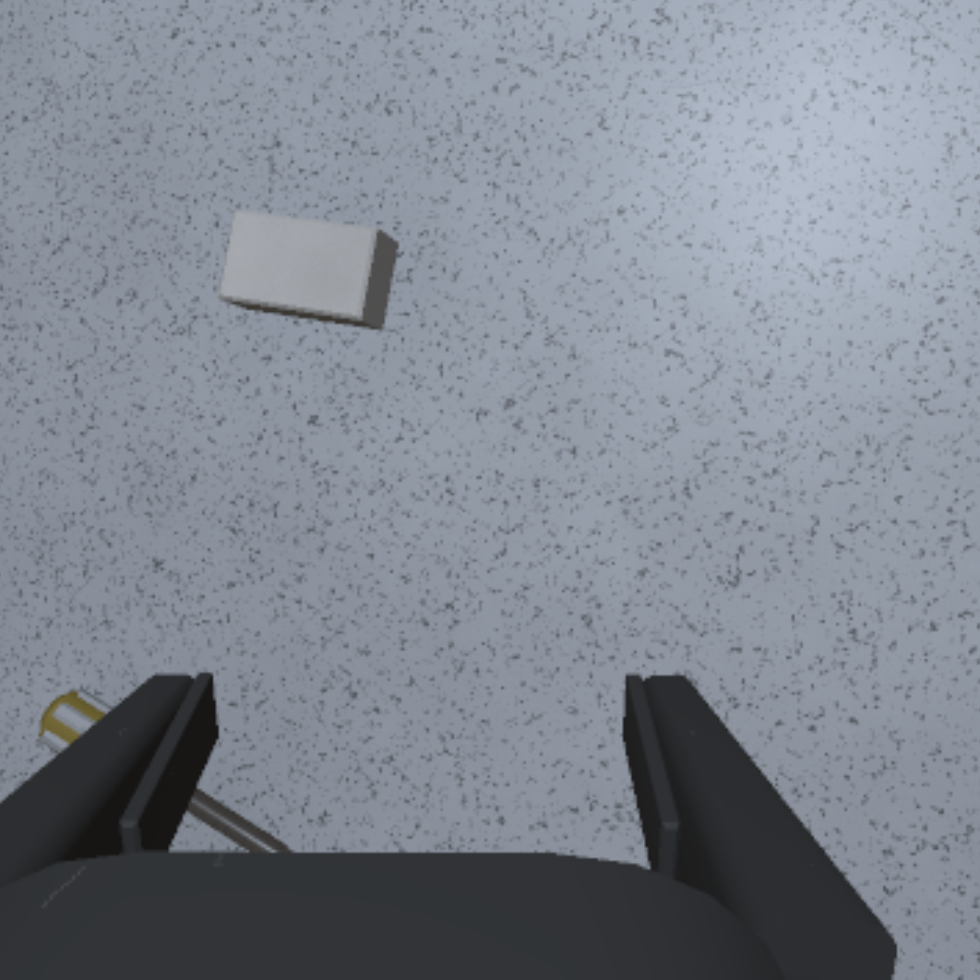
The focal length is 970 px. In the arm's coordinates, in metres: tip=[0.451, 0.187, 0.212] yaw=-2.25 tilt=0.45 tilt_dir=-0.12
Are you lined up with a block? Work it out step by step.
Block: pixel (308, 269)
Spot straight below the gripper: (585, 595)
Gap right in the image ≈ -0.079 m
Gap up in the image ≈ 0.096 m
Image right, in the arm's axes = (cos(yaw), sin(yaw)) = (cos(-2.25), sin(-2.25)) = (-0.628, -0.778)
Image up, in the arm's axes = (-sin(yaw), cos(yaw)) = (0.778, -0.628)
Move = gap right × image right + gap up × image up = -0.079 × (-0.628, -0.778) + 0.096 × (0.778, -0.628) = (0.124, 0.001) m
Goal = tip + move = (0.451, 0.187) + (0.124, 0.001) = (0.575, 0.188) m
Length of the move = √(0.124² + 0.001²) = 0.124 m
Lined up (within 0.02 m)? 0.124 ≥ 0.02, so no
